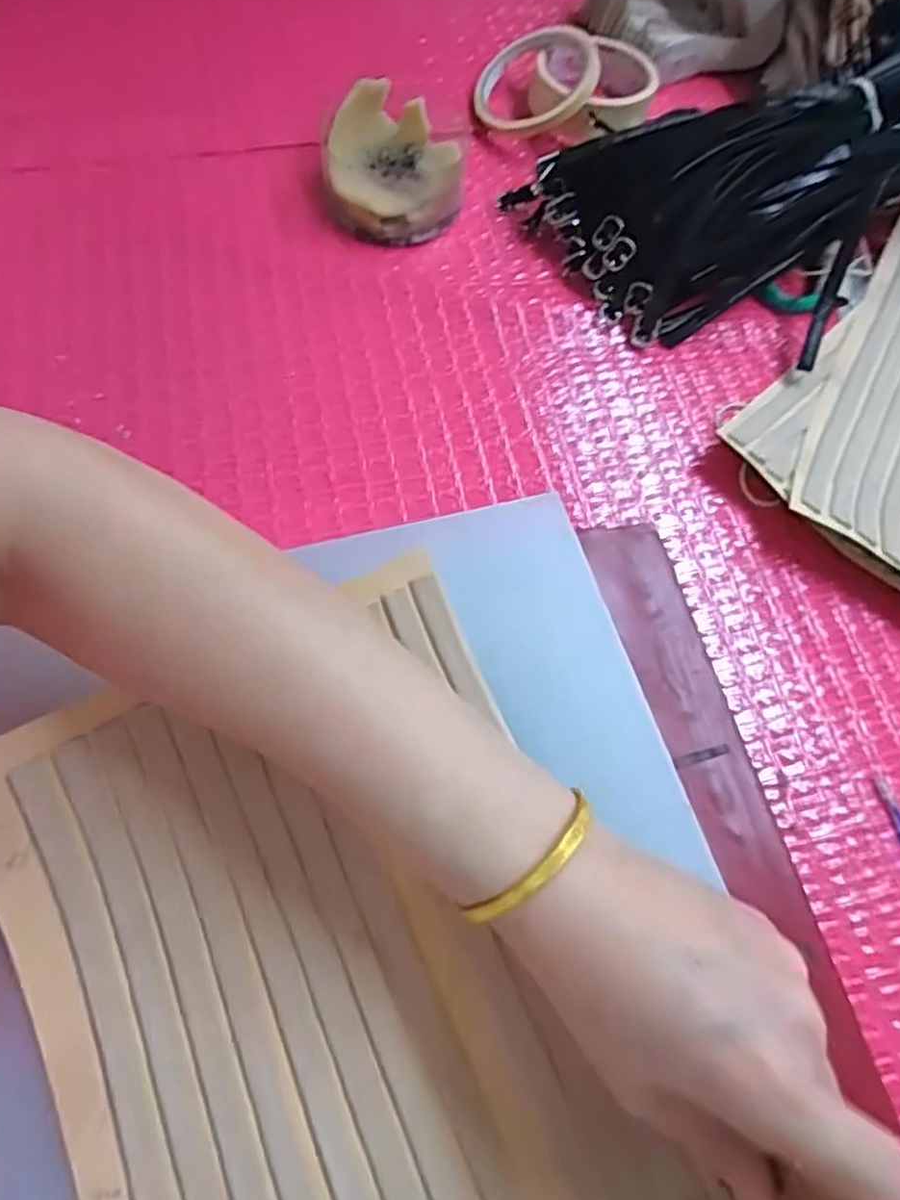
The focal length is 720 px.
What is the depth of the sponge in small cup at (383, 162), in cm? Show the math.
Edges: (387, 78), (387, 245)
True size ≈ 11.0 cm
Apparent size = 245 − 78 = 167 px
Distance = focal length × true size / apparent size = 720 × 11.0 / 167 = 47.4 cm
